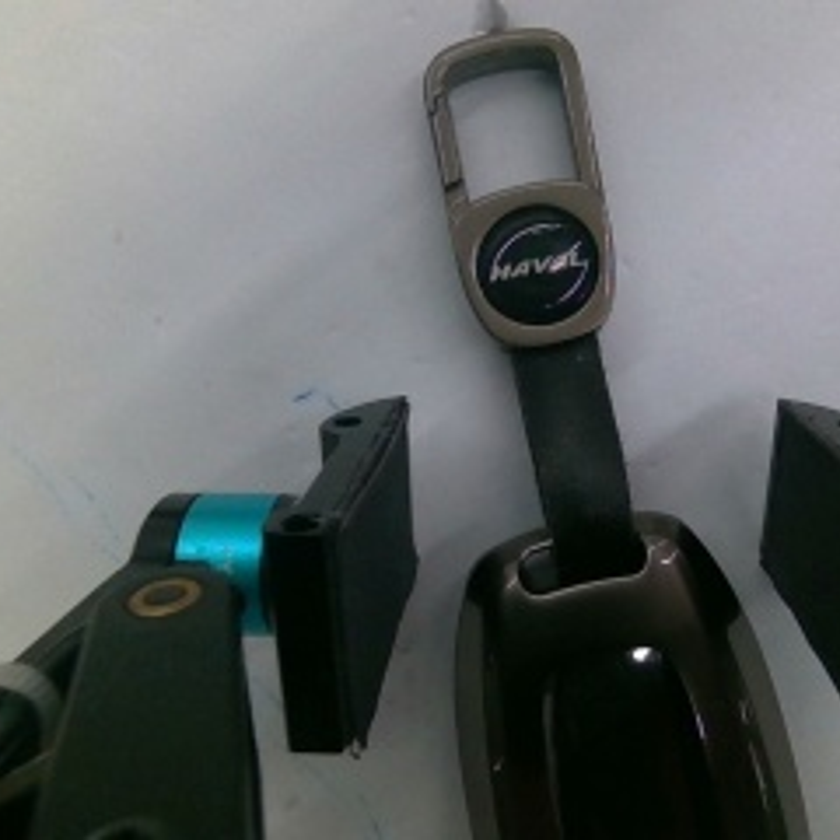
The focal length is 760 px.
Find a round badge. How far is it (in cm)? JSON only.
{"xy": [537, 253], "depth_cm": 9.7}
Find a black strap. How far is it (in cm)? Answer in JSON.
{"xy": [561, 369], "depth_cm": 9.7}
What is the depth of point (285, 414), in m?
0.107
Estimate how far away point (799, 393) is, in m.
0.106
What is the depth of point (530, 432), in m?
0.097
